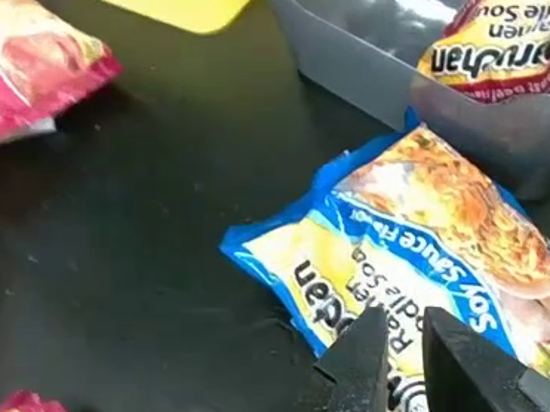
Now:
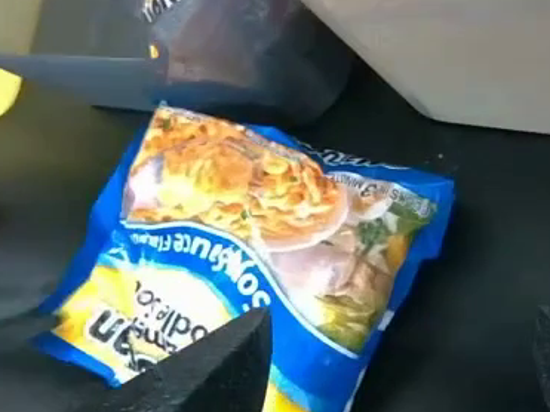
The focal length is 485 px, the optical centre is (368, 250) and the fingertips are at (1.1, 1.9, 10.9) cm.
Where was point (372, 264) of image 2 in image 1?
out of view
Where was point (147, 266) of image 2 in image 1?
[369, 243]
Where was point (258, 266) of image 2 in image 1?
[488, 294]
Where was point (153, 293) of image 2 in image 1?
[374, 269]
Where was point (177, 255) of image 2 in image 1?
[402, 249]
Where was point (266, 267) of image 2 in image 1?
[494, 298]
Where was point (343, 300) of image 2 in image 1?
[549, 352]
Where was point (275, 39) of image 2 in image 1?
out of view
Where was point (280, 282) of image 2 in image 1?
[505, 315]
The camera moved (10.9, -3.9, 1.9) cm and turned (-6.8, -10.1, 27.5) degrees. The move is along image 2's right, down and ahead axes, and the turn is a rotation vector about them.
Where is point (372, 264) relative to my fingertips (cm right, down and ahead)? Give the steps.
Match in image 1: out of view, so can't triangulate
Estimated depth ≈ 14.7 cm
Right of the camera = (x - centre x) * depth / focal length = (372 - 368) * 14.7 / 485 = 0.1 cm
Down from the camera = (y - centre y) * depth / focal length = (264 - 250) * 14.7 / 485 = 0.4 cm
From the fingertips = (right, down, depth) - fingertips = (0.1, 0.4, 14.7) - (1.1, 1.9, 10.9) = (-1.0, -1.5, 3.8) cm
Between the fingers? no
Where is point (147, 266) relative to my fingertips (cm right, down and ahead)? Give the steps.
Match in image 1: (369, 243)
Lens distortion: small
With the camera's turn undone = (369, 243) rotated by (6.8, 10.1, -27.5) degrees = (435, 166)
Parallax in x = 435 - 147 = 288 px
Pixels from centre = 435 - 368 = 67 px
Depth = (focal length * move right - pixels from centre * move ahead) / parallax = (485 * 10.9 - 67 * 1.9) / 288 = (5286.5 - 127.3) / 288 = 5159.2 / 288 = 17.9 cm
Right of the camera = (x - centre x) * depth / focal length = (147 - 368) * 17.9 / 485 = -8.2 cm
Down from the camera = (y - centre y) * depth / focal length = (266 - 250) * 17.9 / 485 = 0.6 cm
From the fingertips = (right, down, depth) - fingertips = (-8.2, 0.6, 17.9) - (1.1, 1.9, 10.9) = (-9.3, -1.3, 7.0) cm
Between the fingers? no
